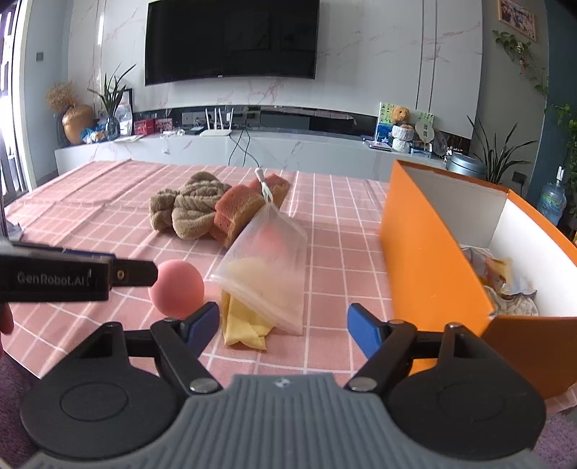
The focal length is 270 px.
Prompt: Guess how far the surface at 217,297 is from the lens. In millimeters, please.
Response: Around 263 mm.

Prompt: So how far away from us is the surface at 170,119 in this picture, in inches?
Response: Around 68.2 in.

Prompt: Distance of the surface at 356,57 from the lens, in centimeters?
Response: Around 137.6 cm.

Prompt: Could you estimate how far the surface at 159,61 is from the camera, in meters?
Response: Around 1.412 m.

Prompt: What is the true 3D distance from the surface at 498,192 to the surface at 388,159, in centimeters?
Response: Around 125.6 cm.

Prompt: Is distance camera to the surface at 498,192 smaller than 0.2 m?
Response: No.

